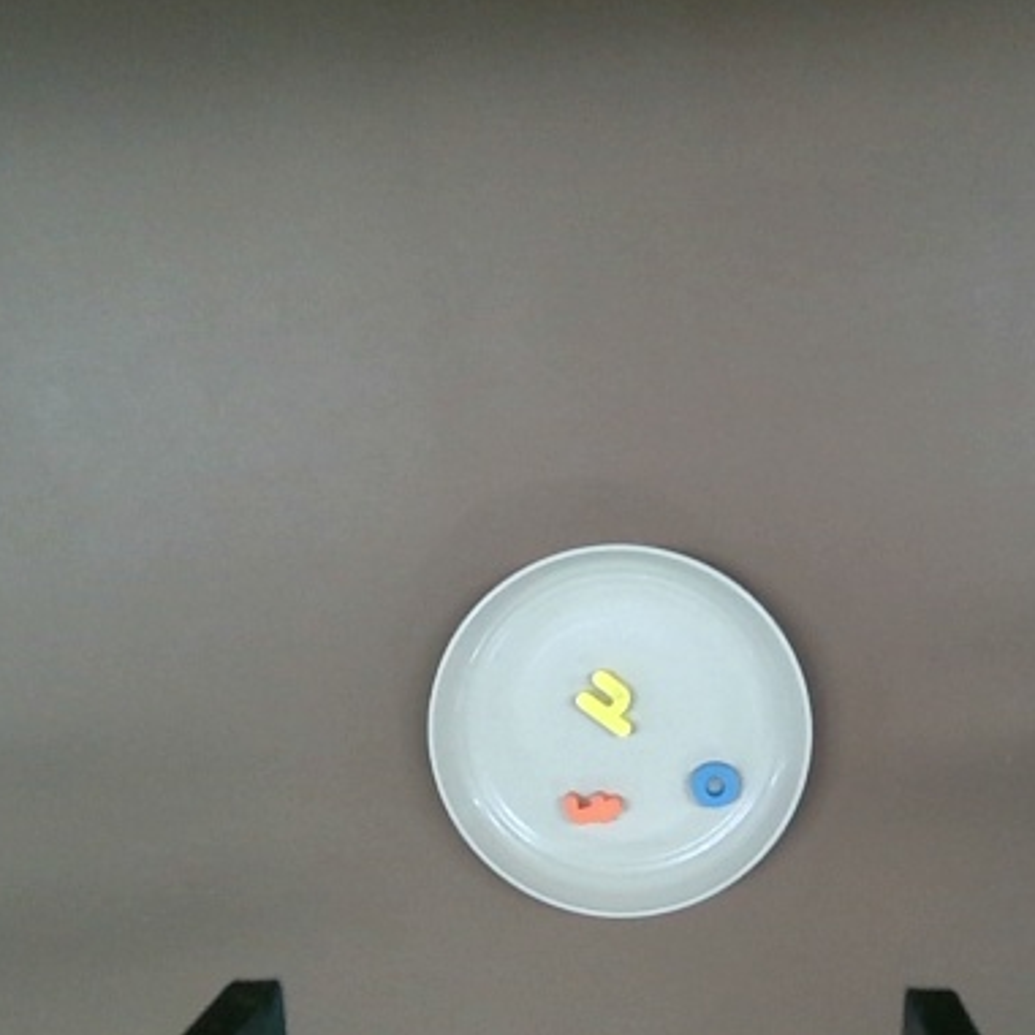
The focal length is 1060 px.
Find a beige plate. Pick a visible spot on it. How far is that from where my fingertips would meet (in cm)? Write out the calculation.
Where the fingertips would meet: pixel (603, 1011), depth ≈ 16.4 cm
Beige plate: pixel (495, 802), depth ≈ 56.7 cm
Ahead = object depth − fingertip depth = 56.7 − 16.4 = 40.3 cm
Right of the fingertips ≈ -8.4 cm
Down from the fingertips ≈ 3.4 cm
Straight-line distance = √(ahead² + right² + down²) = √(40.3² + (-8.4)² + 3.4²) = 41.3 cm
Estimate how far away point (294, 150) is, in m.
0.520
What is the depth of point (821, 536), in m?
0.549
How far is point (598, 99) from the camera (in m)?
0.515
